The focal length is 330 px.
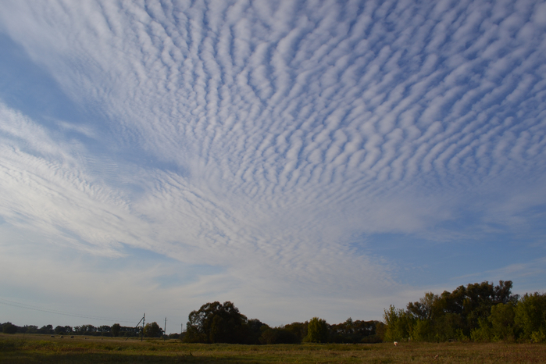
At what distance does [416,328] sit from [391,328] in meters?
8.24

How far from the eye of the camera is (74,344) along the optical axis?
44.3 meters

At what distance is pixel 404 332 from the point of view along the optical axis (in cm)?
7625

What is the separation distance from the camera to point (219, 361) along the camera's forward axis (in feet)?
79.7

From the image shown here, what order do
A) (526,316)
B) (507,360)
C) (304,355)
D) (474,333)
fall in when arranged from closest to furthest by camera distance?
1. (507,360)
2. (304,355)
3. (526,316)
4. (474,333)

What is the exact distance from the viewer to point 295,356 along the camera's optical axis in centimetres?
2889

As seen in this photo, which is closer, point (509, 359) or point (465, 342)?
point (509, 359)

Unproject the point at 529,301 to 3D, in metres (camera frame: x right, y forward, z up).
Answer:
(40.17, 51.88, -18.74)

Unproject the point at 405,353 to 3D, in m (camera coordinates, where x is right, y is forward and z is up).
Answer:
(12.70, 31.75, -16.40)

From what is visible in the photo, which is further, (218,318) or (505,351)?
(218,318)

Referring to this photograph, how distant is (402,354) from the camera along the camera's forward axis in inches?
1201

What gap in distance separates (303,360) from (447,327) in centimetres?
5675

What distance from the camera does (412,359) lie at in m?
24.4

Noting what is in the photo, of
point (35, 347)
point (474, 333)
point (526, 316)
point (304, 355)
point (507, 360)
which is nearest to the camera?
point (507, 360)

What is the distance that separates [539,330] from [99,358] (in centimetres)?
5875

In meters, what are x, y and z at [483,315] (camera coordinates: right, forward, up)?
(43.61, 68.62, -27.54)

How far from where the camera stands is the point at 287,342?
7369cm

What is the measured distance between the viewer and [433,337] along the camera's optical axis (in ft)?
227

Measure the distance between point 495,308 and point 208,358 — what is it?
56424 mm

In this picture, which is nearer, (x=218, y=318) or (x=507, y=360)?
(x=507, y=360)

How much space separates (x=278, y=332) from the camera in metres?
73.6

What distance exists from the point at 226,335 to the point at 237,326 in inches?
126

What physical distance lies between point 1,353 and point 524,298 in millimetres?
69511
